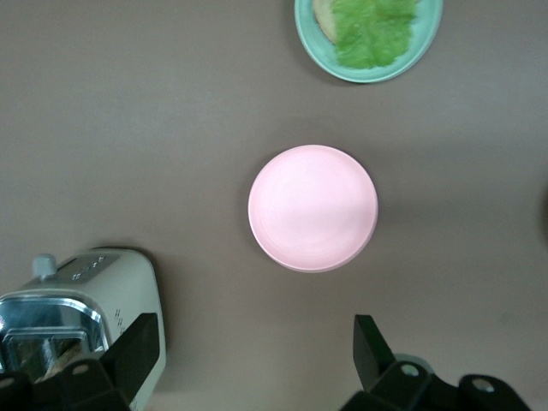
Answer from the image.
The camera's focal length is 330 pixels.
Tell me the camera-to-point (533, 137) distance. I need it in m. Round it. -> 0.50 m
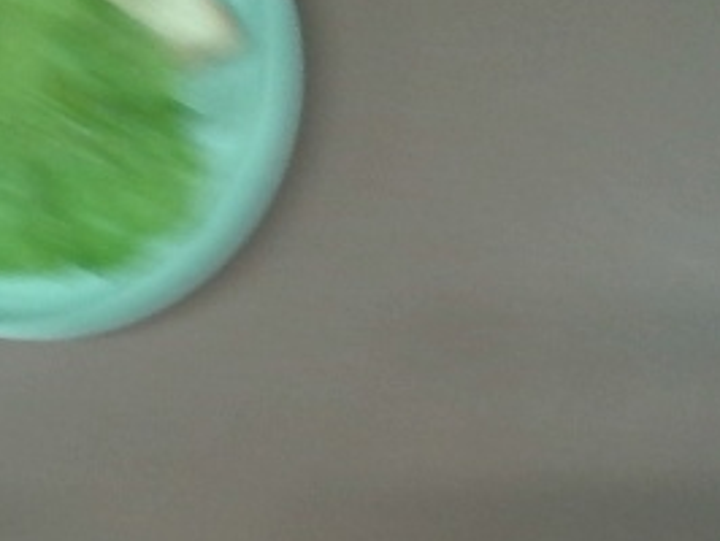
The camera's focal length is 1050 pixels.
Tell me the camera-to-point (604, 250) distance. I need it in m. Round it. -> 0.41 m
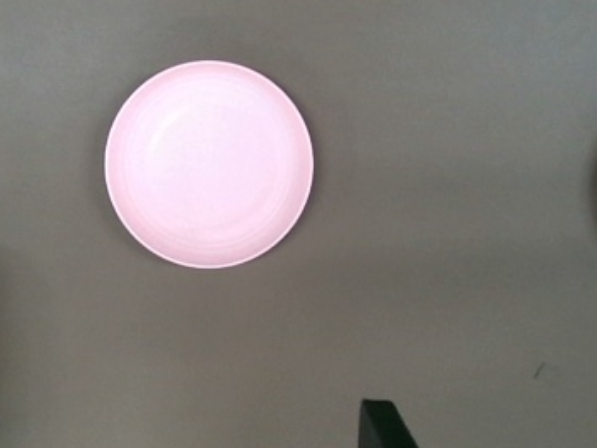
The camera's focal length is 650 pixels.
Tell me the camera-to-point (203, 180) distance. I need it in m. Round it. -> 0.63 m
